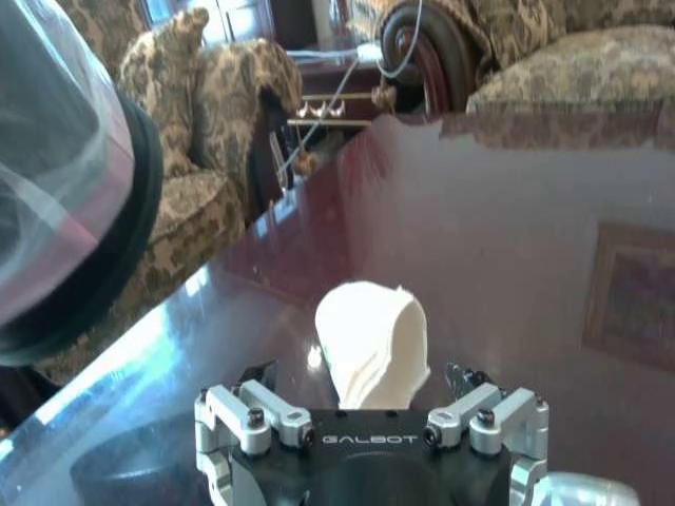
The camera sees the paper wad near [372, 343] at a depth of 22.9 cm.
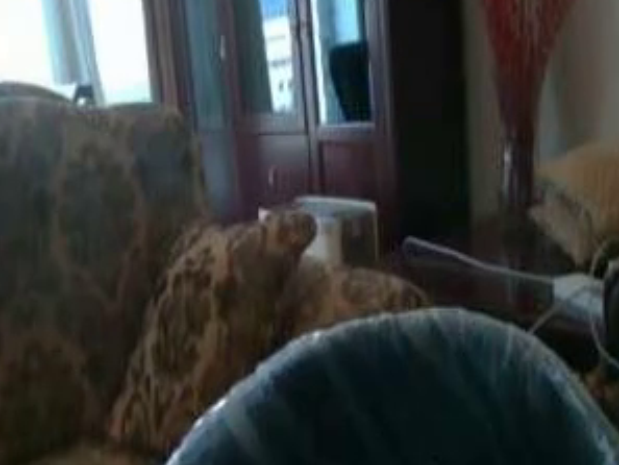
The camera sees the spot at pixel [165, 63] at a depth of 364.9 cm.
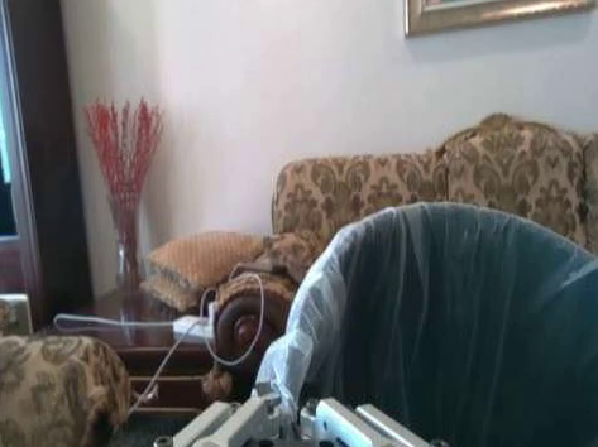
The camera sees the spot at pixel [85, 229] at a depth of 229.3 cm.
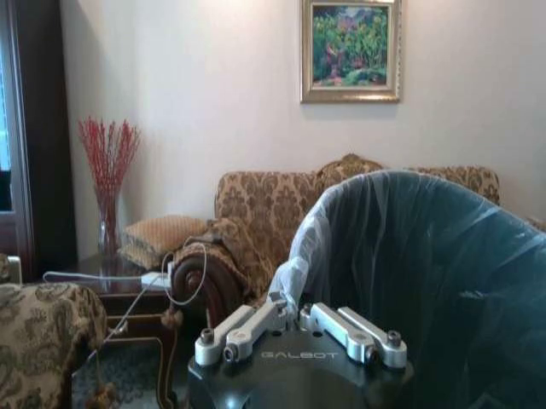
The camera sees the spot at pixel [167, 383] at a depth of 142.8 cm.
